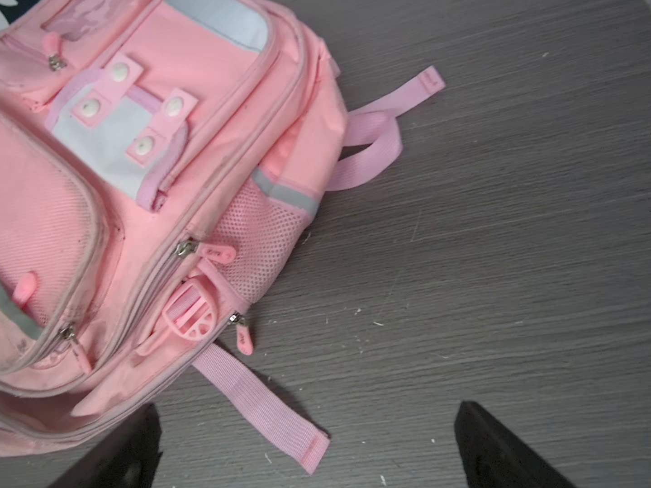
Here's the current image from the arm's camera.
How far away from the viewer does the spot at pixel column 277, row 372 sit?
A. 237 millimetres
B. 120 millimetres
A
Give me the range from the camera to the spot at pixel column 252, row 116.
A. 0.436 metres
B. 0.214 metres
B
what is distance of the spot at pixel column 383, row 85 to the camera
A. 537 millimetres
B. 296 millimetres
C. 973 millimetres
B
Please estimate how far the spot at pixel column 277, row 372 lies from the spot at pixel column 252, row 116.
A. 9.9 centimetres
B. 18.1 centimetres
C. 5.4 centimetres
B
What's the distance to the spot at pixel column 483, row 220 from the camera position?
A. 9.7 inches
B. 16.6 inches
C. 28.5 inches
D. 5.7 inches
A
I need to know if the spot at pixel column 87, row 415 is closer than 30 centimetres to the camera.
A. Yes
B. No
A
